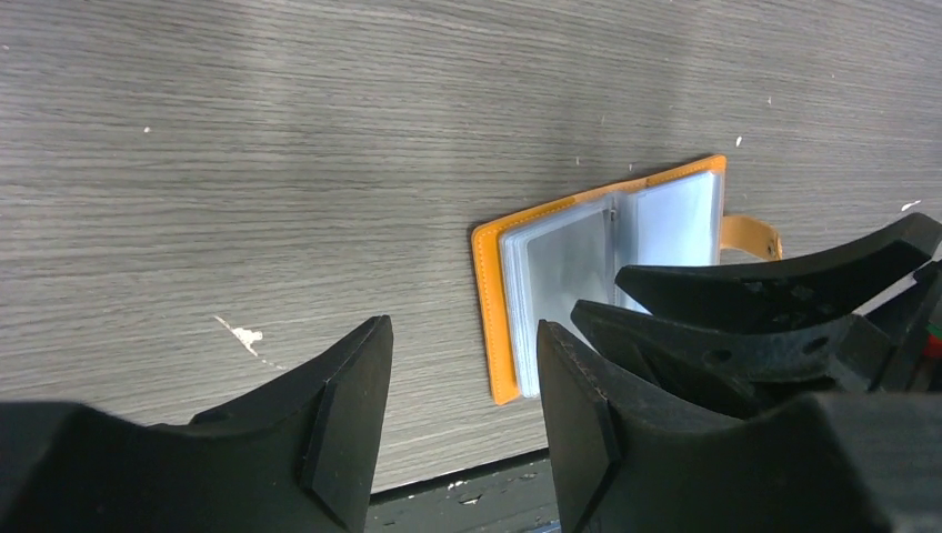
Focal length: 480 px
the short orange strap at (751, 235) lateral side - Right
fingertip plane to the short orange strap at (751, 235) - 0.117 m
